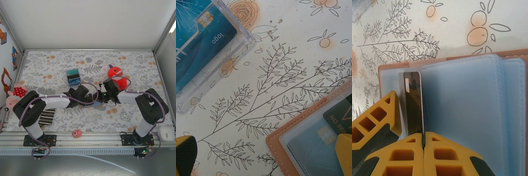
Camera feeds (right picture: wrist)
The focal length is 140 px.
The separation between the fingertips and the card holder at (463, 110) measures 32 mm.
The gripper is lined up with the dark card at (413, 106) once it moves 8 mm to the left and 9 mm up.
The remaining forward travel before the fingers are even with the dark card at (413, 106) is 26 mm.
